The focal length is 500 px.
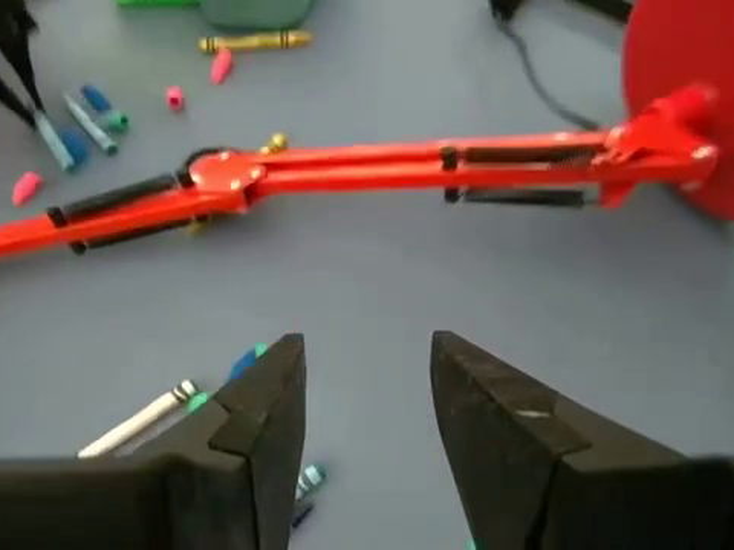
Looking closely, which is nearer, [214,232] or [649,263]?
[649,263]

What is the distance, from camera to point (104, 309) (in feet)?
0.936

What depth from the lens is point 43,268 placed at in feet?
0.992

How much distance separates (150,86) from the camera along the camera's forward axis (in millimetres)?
378

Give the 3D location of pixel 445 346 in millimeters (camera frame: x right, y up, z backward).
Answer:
(15, -14, -101)

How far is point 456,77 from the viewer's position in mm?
358

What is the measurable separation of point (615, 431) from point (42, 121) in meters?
0.414

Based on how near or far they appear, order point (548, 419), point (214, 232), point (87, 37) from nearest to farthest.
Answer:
1. point (548, 419)
2. point (214, 232)
3. point (87, 37)

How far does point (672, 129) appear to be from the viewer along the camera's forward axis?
242 millimetres

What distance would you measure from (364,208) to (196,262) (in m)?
0.108

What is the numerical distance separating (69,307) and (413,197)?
0.220 metres

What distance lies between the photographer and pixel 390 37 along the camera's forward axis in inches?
15.10

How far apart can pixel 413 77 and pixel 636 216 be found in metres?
0.175

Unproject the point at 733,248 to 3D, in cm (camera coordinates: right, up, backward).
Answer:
(19.5, 1.4, -28.2)

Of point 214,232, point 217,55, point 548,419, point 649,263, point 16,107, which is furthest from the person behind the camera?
point 217,55

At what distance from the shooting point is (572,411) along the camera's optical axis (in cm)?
7.0

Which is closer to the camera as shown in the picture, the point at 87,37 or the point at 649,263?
the point at 649,263

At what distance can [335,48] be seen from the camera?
382 millimetres

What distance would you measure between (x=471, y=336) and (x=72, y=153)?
30.2 centimetres

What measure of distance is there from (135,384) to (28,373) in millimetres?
68

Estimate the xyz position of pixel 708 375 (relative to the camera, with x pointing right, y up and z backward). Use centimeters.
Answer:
(16.2, -4.8, -25.1)

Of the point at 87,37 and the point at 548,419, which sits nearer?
the point at 548,419

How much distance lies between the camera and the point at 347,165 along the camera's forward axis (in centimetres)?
28.3
